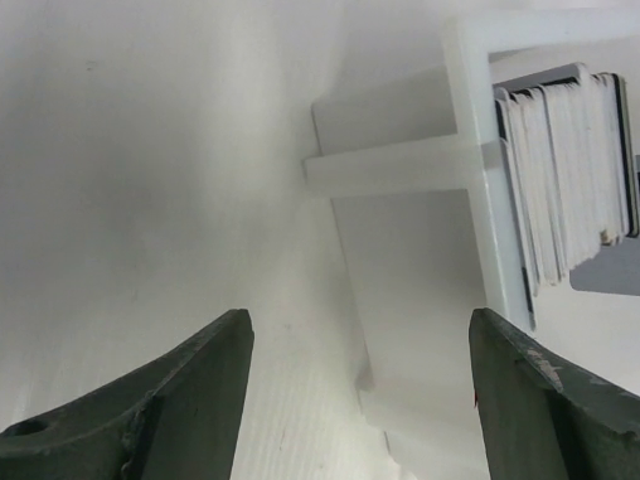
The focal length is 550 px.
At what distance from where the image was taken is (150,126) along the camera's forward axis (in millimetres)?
162

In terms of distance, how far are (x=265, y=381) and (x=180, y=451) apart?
93 mm

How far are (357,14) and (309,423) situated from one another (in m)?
0.15

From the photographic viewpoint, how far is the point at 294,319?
0.19 metres

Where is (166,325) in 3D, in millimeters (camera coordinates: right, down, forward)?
(-45, 26, 166)

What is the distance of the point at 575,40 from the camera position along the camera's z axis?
15.9cm

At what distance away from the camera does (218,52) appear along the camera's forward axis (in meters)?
0.17

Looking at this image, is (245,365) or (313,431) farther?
(313,431)

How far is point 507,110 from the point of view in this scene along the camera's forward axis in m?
0.13

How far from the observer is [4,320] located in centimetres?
14.2

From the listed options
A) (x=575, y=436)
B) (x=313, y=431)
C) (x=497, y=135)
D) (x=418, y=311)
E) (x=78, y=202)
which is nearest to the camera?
(x=575, y=436)

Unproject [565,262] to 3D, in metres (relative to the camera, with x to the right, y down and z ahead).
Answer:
(0.069, 0.006, 0.147)

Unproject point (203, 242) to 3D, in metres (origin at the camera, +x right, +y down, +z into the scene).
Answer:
(-0.036, 0.001, 0.172)

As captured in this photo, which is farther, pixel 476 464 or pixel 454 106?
pixel 476 464

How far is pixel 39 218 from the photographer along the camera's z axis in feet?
0.48

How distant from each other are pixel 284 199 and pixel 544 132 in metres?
0.09

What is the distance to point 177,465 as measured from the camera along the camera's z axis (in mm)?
91

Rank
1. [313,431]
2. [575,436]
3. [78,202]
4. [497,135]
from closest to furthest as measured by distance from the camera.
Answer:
[575,436] → [497,135] → [78,202] → [313,431]

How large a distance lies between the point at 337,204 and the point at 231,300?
0.05 meters

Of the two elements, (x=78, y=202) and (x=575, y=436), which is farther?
(x=78, y=202)

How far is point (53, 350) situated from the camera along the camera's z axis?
0.15 m

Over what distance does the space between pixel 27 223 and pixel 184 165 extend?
0.04 meters

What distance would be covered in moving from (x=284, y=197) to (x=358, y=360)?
0.07 meters
